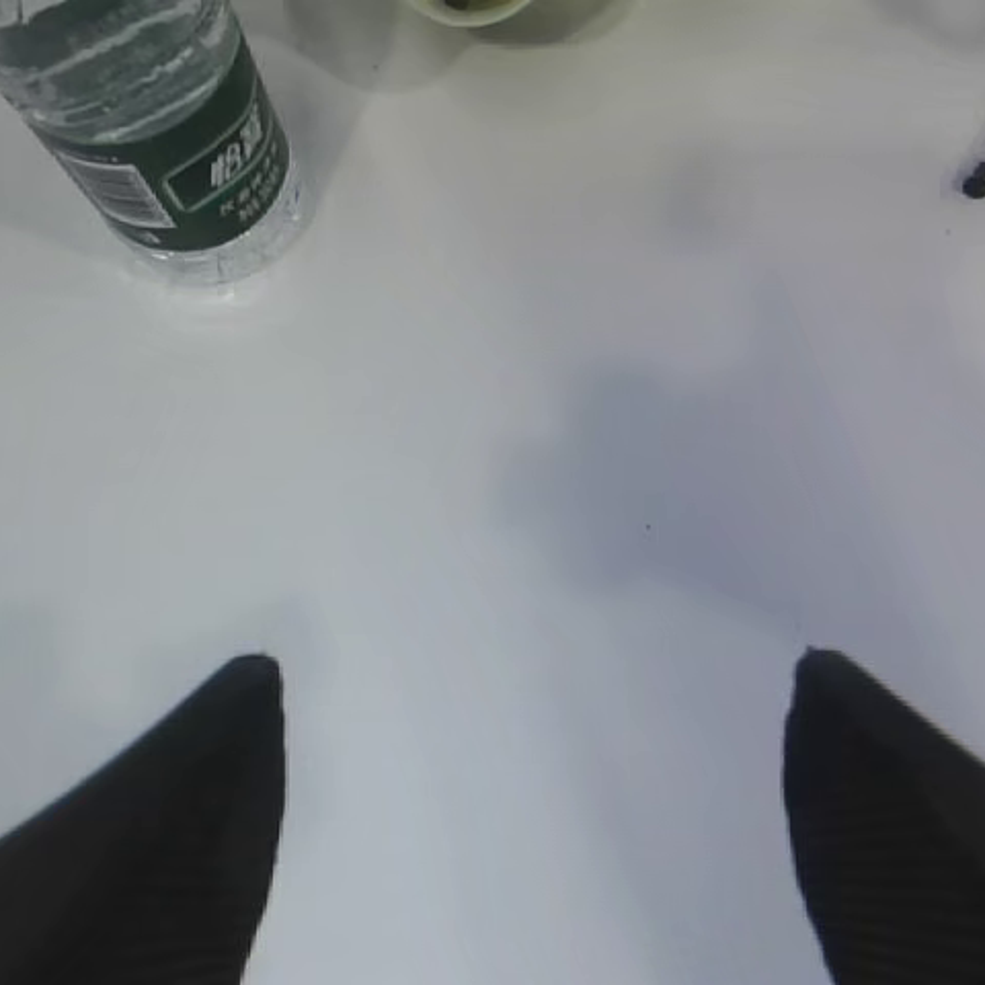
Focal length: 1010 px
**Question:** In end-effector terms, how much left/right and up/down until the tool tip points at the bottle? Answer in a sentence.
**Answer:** To aim the arm at the bottle, jog it 0.088 metres to the left and 0.067 metres up.

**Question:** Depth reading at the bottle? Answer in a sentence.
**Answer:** The camera's distance to the bottle comes out to 0.231 metres.

